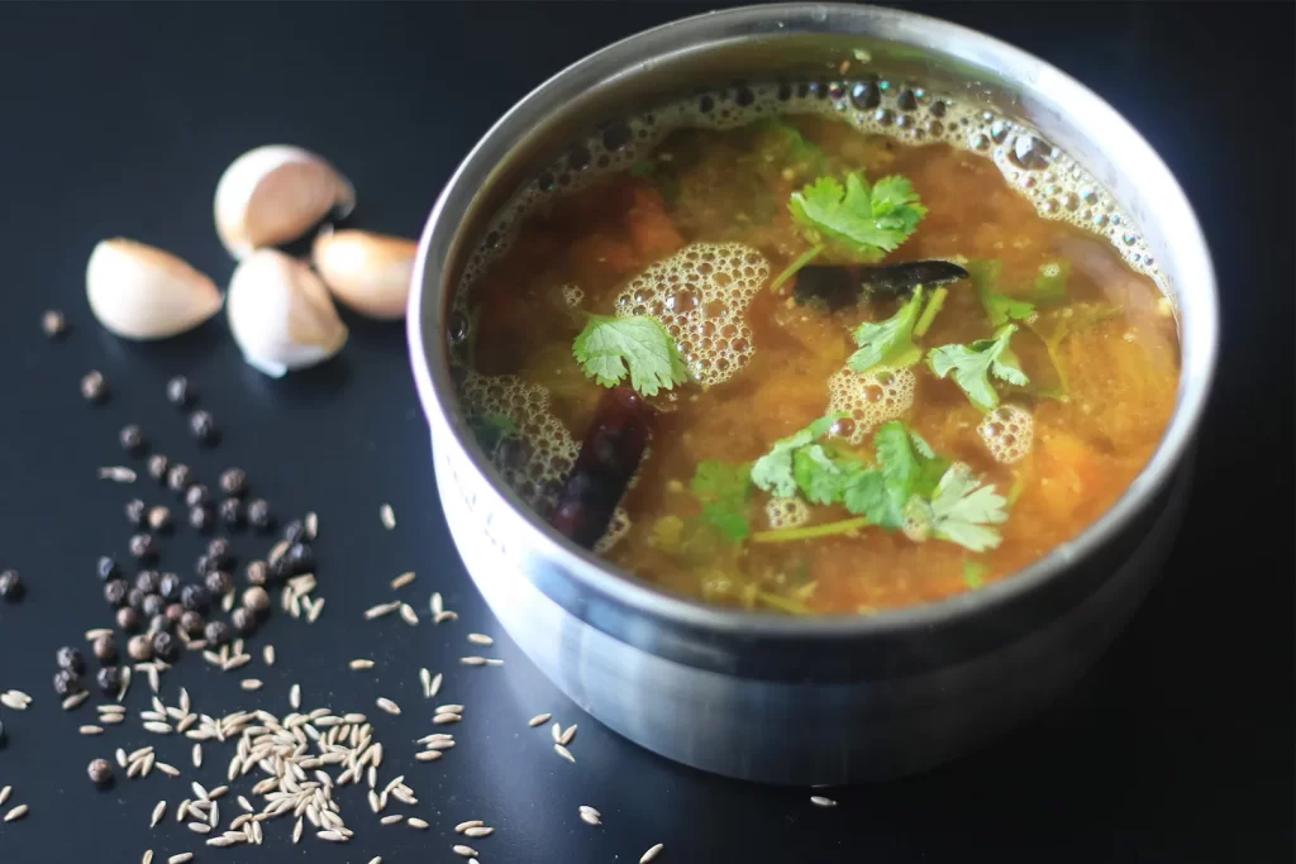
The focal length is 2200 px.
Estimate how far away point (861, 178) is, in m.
0.37
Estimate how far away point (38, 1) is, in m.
0.47
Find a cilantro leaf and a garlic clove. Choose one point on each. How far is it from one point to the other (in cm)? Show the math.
Cilantro leaf: at (858, 214), depth: about 36.6 cm
Garlic clove: at (276, 197), depth: about 41.8 cm
Offset in the image plane: about 10.6 cm
Depth offset = 41.8 - 36.6 = 5.2 cm
Total distance = sqrt(offset in the image plane^2 + depth offset^2) = sqrt(10.6^2 + 5.2^2) = 11.8 cm
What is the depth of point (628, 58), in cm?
36.7
